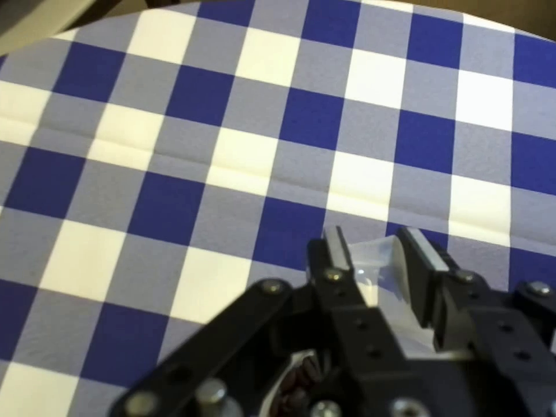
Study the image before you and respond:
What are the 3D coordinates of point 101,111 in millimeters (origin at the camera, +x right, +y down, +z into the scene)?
(-125, -69, 305)

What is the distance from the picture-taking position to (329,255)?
0.475 feet

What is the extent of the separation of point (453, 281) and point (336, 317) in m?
0.045

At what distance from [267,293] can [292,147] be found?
190mm

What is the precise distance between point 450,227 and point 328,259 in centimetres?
16.4

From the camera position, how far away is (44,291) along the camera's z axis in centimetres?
26.5

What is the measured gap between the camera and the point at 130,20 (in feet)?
1.080

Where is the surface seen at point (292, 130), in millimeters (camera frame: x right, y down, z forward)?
(10, -56, 300)

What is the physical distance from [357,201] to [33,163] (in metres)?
0.220

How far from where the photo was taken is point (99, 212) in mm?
281

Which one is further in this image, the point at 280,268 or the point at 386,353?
the point at 280,268

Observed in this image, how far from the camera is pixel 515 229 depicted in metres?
0.277

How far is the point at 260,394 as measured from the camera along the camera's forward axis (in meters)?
0.113

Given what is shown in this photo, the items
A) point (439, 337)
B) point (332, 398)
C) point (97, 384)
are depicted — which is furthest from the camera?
point (97, 384)

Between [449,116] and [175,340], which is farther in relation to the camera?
[449,116]

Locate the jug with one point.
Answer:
[391, 296]

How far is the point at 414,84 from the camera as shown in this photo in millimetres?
313

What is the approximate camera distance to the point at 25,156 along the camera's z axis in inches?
11.58
